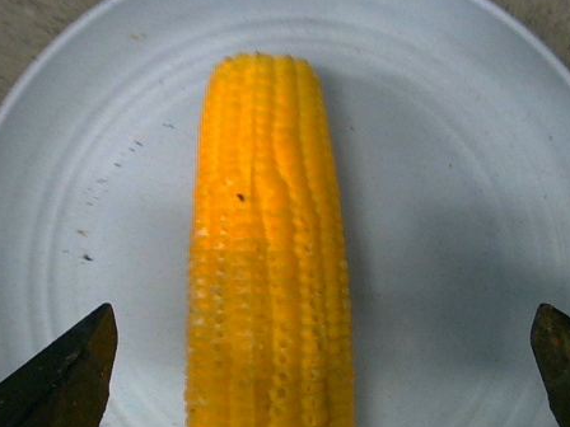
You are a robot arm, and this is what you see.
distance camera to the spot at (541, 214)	17.2 cm
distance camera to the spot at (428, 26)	17.0 cm
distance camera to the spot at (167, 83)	18.2 cm
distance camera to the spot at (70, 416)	8.2 cm
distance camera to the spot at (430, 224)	17.9 cm
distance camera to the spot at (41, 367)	7.9 cm
